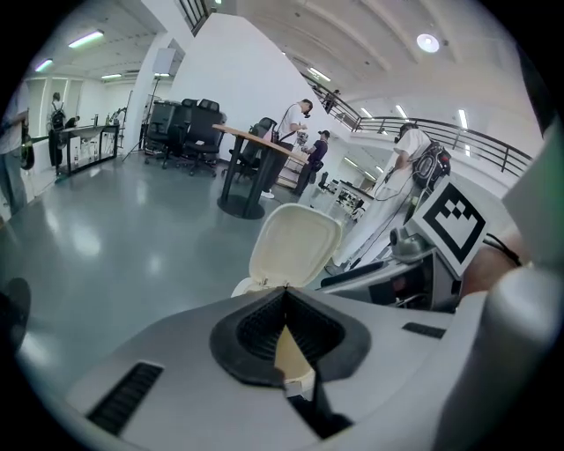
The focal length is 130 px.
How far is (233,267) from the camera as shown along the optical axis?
801mm

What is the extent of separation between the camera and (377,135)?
315.4 cm

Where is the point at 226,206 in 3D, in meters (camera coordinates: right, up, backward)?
(-0.604, 0.191, -1.332)

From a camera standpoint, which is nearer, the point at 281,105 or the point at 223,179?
the point at 223,179

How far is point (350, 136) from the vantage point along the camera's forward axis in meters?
4.220

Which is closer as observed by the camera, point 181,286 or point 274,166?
point 181,286

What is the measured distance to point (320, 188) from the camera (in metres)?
5.927

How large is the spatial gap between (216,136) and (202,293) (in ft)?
7.411

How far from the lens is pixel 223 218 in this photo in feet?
3.836

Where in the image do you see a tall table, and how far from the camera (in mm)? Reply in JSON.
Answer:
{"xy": [251, 159], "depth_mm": 1922}

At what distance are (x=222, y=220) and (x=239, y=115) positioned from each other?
2.414 metres

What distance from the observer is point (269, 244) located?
0.939ft

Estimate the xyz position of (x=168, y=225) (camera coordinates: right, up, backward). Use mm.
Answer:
(-854, -3, -815)

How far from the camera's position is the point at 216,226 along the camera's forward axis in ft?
3.394

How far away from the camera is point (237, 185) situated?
1.981 meters

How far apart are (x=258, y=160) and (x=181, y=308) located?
2.096 m

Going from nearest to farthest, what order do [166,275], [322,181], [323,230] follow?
[323,230] < [166,275] < [322,181]

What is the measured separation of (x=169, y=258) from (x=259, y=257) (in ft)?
2.335
